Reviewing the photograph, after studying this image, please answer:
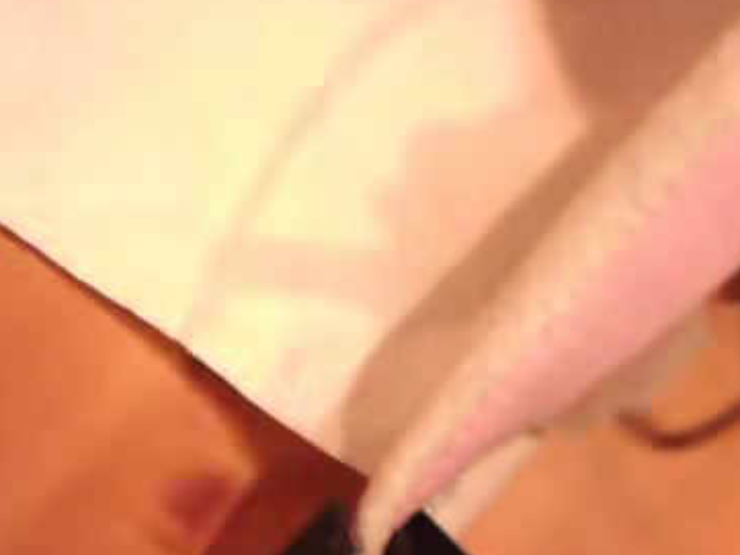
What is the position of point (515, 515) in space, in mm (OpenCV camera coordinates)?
(35, 57, 221)

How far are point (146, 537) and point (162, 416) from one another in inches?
1.09

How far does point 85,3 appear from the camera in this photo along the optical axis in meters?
0.216

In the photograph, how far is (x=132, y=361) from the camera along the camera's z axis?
21.1cm

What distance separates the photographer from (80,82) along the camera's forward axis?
212 millimetres

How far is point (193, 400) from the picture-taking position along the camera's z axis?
0.214 metres

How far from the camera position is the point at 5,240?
20.8 centimetres

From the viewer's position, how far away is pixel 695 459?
0.231m

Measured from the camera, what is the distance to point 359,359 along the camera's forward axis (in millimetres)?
192

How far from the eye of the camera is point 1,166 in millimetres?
206

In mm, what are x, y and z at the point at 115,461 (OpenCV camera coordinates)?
(-58, 42, 209)

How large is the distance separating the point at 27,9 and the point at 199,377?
0.305 ft

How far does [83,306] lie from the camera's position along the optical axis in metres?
0.209

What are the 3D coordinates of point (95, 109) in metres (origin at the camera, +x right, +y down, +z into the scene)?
(-0.062, -0.038, 0.211)
